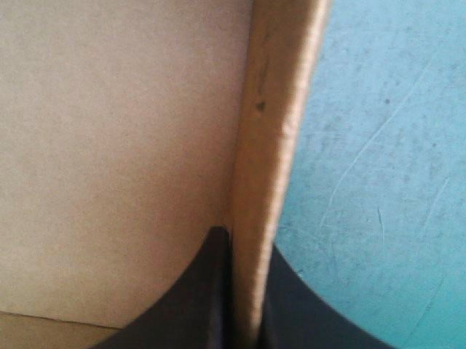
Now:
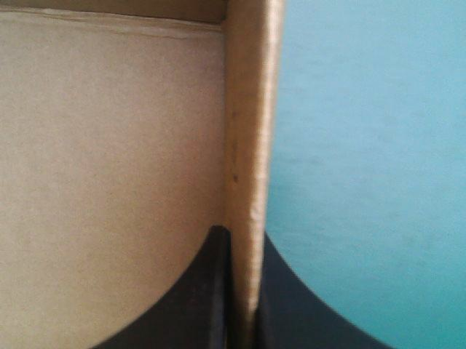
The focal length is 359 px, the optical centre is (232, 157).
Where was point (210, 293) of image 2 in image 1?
on the gripper
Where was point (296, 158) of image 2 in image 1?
out of view
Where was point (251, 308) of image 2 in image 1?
on the gripper
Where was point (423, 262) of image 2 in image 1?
out of view
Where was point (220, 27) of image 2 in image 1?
out of view
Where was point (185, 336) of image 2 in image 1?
on the gripper
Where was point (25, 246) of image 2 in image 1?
[357, 152]
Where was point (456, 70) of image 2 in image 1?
out of view
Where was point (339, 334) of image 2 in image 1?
on the gripper
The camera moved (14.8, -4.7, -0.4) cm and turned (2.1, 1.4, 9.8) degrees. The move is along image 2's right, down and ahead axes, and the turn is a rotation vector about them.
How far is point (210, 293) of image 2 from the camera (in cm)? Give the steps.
Match in image 1: it moves with the camera, so can't triangulate
Depth by eye ≈ 7.9 cm
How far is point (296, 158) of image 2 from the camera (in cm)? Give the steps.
Match in image 1: out of view, so can't triangulate
Depth by eye ≈ 18.0 cm
